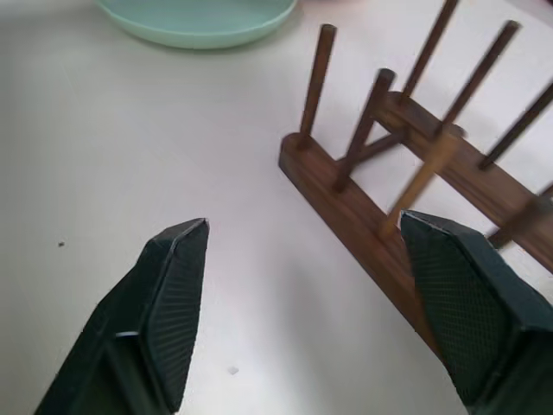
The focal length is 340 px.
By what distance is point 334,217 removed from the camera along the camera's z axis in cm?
20.0

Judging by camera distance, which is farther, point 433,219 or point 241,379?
point 241,379

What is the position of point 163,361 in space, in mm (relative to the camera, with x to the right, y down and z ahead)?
(-21, 30, 65)

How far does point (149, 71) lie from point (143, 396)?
0.262m

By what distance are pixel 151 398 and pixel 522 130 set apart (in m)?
0.231

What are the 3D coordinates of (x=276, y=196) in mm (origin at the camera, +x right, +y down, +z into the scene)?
(3, -7, 219)

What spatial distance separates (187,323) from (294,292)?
111 millimetres

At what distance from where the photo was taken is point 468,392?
69mm

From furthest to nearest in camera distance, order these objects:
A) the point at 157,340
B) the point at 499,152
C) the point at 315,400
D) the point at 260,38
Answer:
the point at 260,38 > the point at 499,152 > the point at 315,400 > the point at 157,340

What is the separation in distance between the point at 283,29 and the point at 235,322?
0.895 feet

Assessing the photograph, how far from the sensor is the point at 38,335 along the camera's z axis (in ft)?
0.515

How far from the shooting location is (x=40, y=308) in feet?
0.536

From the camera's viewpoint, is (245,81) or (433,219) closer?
(433,219)

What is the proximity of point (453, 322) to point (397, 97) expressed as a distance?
0.221 metres

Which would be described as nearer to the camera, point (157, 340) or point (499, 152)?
point (157, 340)

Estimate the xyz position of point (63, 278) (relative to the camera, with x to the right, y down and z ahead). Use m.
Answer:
(-0.106, 0.036, 0.172)

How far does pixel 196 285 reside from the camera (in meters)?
0.087

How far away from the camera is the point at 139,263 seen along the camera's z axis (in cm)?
7.1

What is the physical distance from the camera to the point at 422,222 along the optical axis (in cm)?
8.9

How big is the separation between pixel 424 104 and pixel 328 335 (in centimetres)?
20.8

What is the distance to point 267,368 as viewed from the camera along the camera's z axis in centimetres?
16.0

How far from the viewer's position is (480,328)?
65 mm

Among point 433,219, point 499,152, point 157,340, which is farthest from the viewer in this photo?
point 499,152
